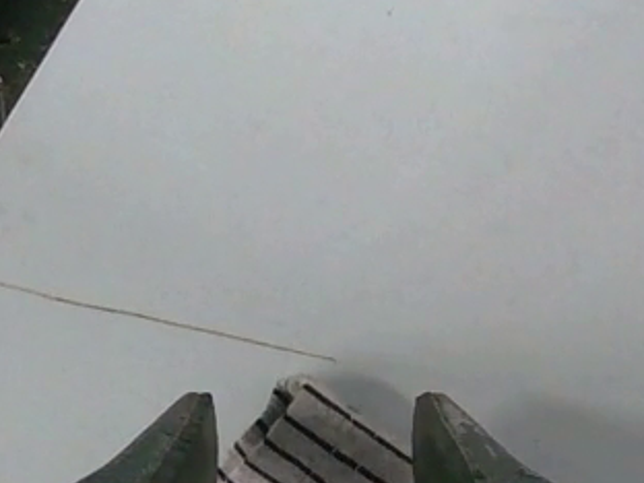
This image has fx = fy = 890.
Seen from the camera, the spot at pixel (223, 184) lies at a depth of 16.2 cm.
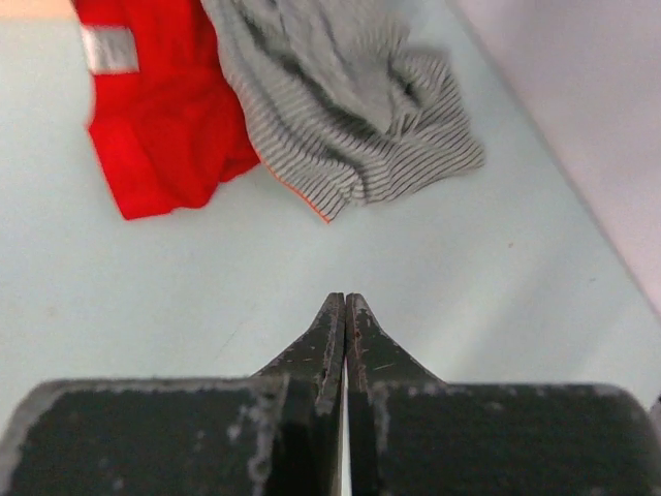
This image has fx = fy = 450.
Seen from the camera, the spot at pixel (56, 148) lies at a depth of 33.4 cm.
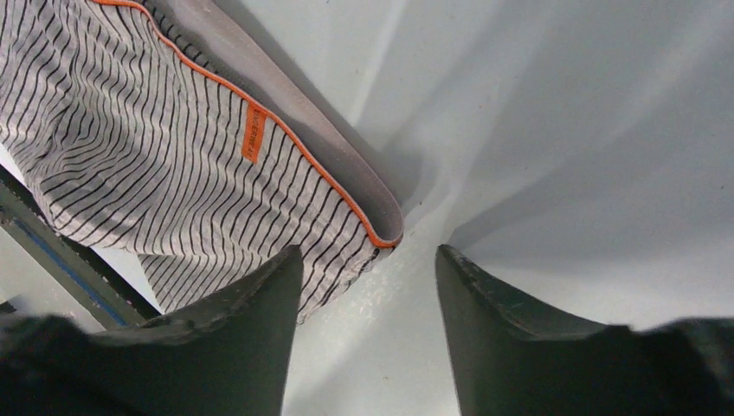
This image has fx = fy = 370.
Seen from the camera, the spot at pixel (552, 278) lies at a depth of 13.3 cm.
